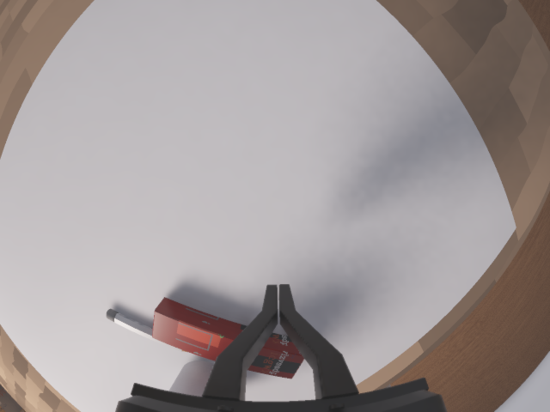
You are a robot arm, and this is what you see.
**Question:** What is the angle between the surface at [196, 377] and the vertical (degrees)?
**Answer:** 6

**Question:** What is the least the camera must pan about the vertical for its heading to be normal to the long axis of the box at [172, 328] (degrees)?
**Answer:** 19

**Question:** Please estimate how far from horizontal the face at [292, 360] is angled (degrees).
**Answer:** 0

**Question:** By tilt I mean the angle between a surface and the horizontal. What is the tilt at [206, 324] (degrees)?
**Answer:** 89

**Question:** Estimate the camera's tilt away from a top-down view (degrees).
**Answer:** 10

